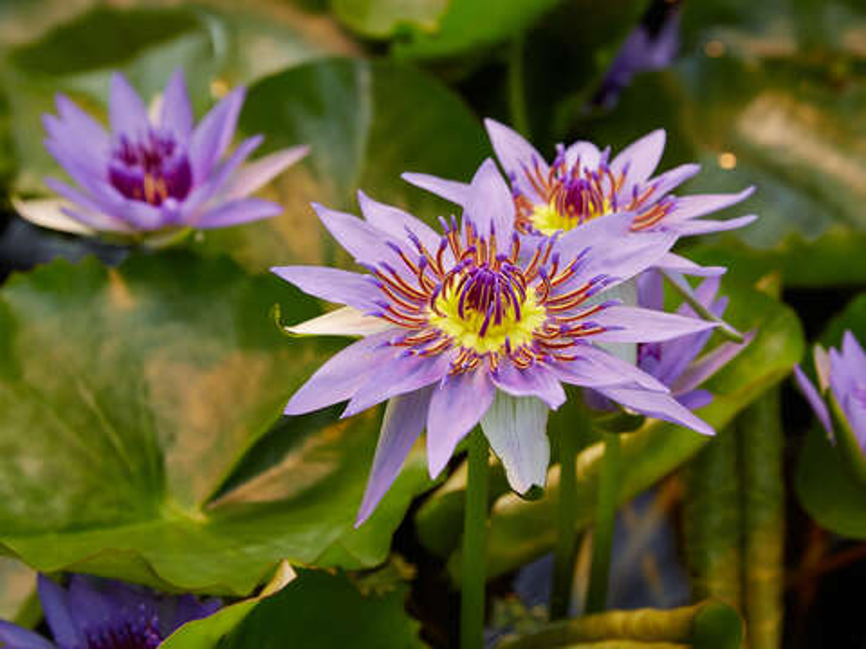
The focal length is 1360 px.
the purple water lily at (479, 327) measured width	10.6 centimeters
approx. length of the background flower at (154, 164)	10.9 centimeters
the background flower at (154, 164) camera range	51.5 centimeters
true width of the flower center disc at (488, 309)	2.9 centimeters
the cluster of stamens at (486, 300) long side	6.0 centimeters
